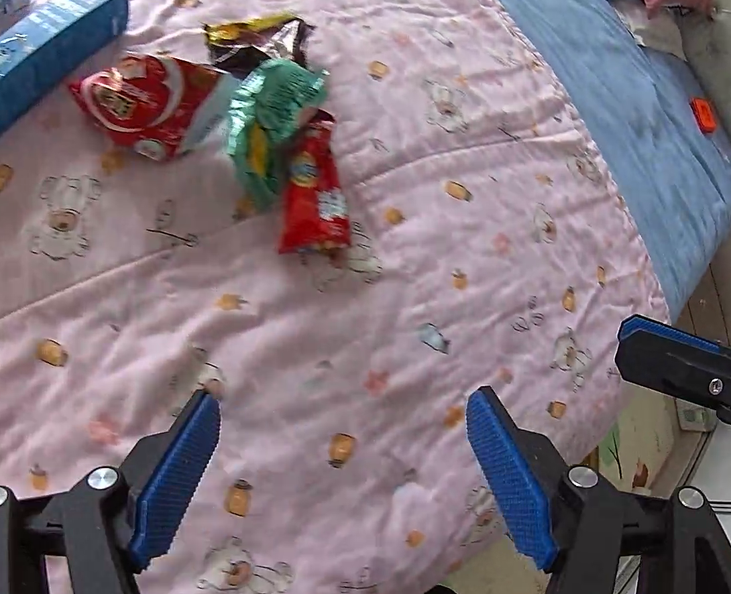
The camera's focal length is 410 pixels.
The nearer to the camera, of the blue sheet near (610, 64) and the red snack bag near (315, 198), is the red snack bag.
A string stretched from the red snack bag near (315, 198) to the red wrapper near (147, 104) would measure 12.4 centimeters.
The estimated depth of the red wrapper near (147, 104) from the camera is 20.5 centimeters.
Relative to the camera, the green packet near (268, 124) sits at a depth of 24.1 centimeters.
The pink quilt near (275, 325) lies at roughly 24.9 centimeters from the camera.
Between the dark foil wrapper near (255, 37) and the blue box near (27, 70), the greater distance from the camera belongs to the dark foil wrapper.
Comparing pixel (90, 170) with pixel (560, 562), the object at greater depth is pixel (90, 170).
Out of pixel (227, 471) and pixel (285, 218), closest to the camera is pixel (227, 471).
